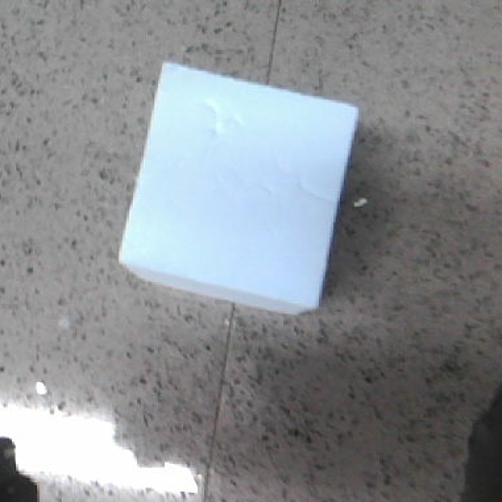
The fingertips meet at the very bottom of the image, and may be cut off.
How far is the block at (232, 214) beyond where the jaws currently end, along the gripper axis?
Options: 86 mm | 156 mm | 283 mm
86 mm
To aim at the block at (232, 214), where should the TCP go, across and up or down?
Options: 4 mm left, then 29 mm up | 4 mm left, then 29 mm down
4 mm left, then 29 mm up
